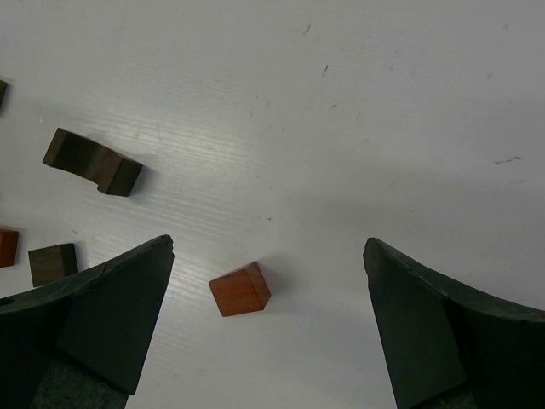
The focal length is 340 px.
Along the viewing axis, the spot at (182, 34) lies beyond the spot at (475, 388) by 20 cm.
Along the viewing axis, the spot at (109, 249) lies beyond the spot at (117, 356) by 17 cm.
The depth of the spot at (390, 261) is 11 cm.
